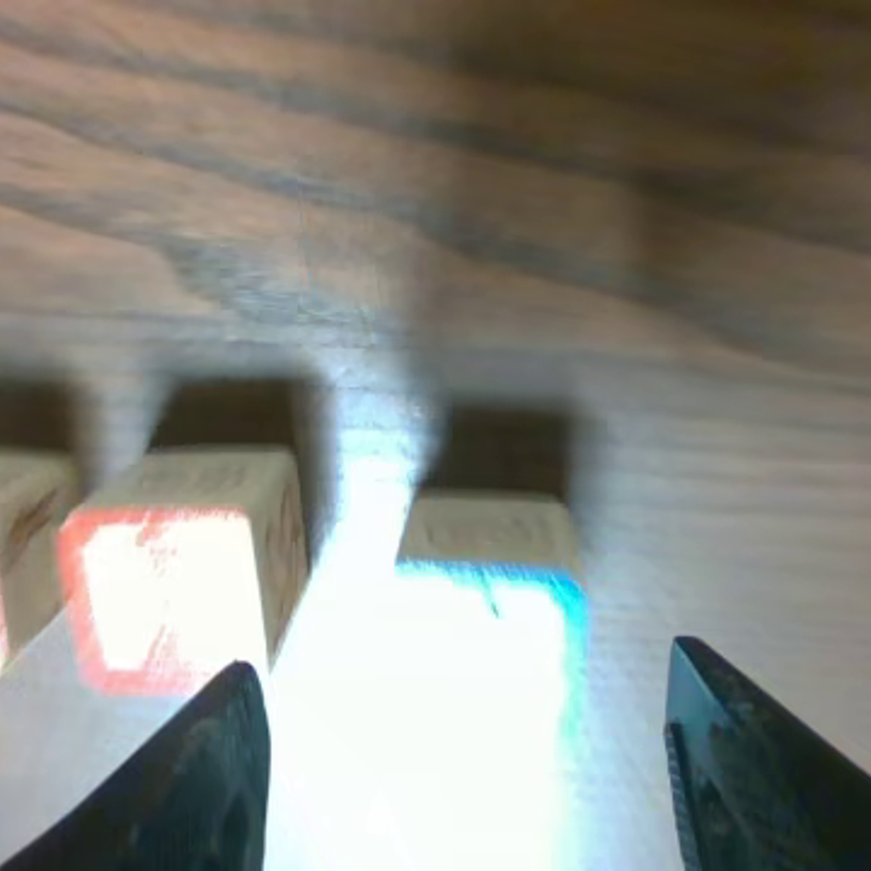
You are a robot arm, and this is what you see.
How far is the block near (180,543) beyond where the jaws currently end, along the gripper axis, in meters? 0.03
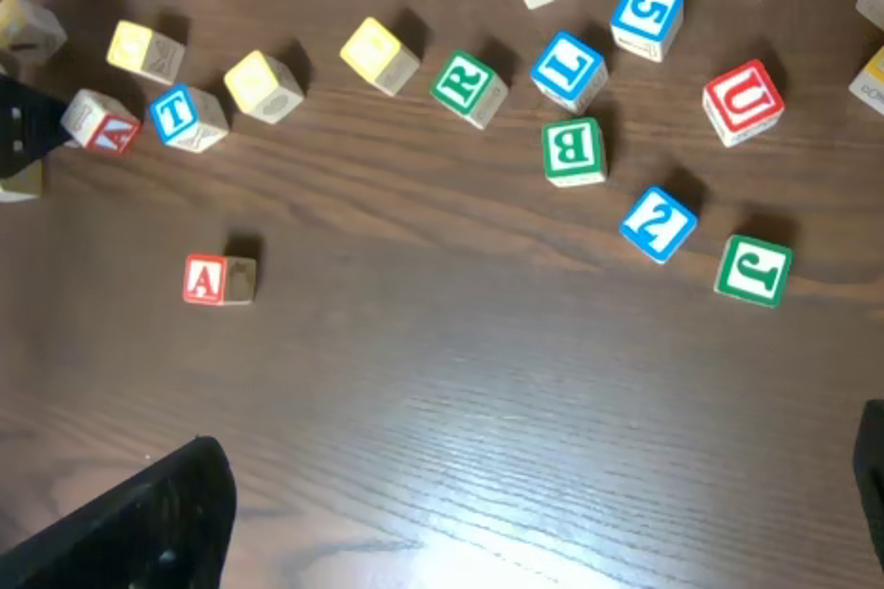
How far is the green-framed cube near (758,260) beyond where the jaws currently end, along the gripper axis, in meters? 0.20
